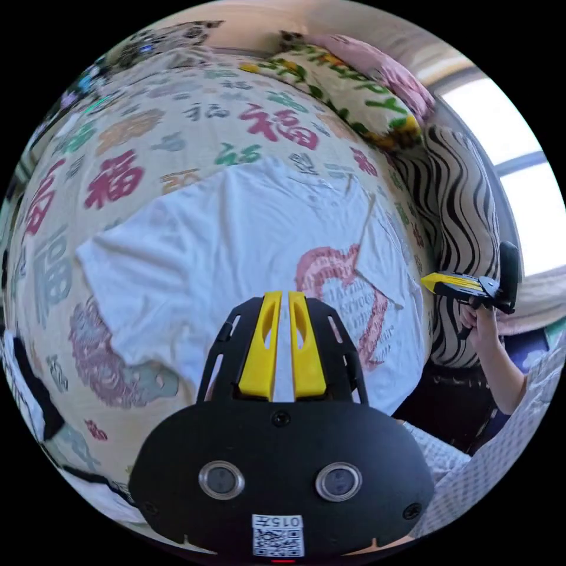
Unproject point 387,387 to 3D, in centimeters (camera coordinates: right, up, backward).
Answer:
(22.8, -22.0, -29.3)

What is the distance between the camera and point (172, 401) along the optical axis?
0.148 metres

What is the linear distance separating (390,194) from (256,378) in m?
0.611

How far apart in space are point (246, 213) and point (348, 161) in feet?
1.167

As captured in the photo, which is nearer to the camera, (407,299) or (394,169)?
(407,299)

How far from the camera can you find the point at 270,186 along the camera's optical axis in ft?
0.748

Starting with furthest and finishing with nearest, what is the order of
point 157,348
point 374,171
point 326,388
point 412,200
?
point 412,200 > point 374,171 > point 157,348 > point 326,388

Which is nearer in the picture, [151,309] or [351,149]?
[151,309]

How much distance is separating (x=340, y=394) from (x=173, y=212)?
247mm

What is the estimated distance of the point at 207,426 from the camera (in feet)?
0.135

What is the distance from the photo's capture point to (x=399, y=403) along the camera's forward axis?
0.319 m

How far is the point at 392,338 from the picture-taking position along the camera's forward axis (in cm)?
30.7

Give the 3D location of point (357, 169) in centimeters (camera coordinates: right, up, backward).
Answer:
(19.7, 32.8, -35.8)

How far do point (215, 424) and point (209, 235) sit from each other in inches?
7.77

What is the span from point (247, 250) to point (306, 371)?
0.562 ft

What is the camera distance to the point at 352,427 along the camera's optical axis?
0.041m

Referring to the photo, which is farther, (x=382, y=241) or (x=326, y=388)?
(x=382, y=241)

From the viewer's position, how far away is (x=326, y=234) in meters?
0.260

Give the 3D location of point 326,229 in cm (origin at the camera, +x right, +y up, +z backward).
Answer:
(6.8, 10.2, -26.2)

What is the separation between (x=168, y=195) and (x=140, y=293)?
0.132m

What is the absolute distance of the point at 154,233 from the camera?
0.531 feet

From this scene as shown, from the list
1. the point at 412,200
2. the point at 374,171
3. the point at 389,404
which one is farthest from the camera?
the point at 412,200

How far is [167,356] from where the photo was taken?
0.154m
